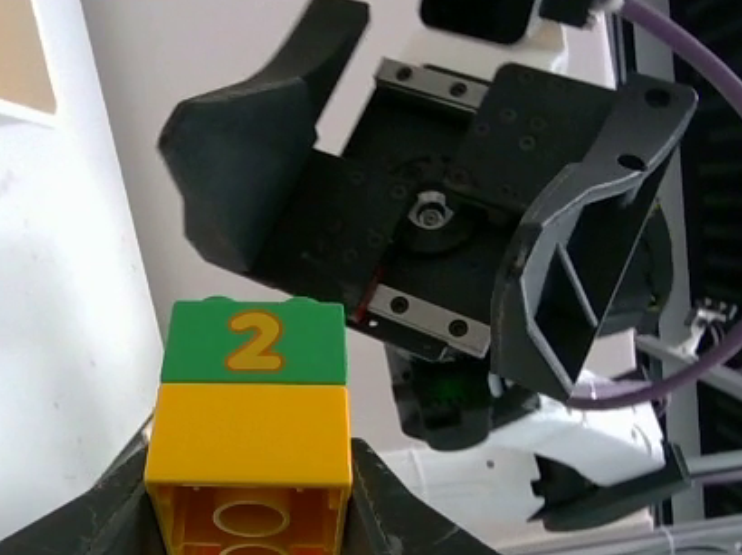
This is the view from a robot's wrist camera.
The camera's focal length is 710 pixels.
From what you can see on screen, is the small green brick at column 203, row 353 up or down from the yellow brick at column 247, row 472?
Up
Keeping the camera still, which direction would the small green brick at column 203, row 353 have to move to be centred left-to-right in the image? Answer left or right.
Right
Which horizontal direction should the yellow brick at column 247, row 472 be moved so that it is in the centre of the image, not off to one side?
Right
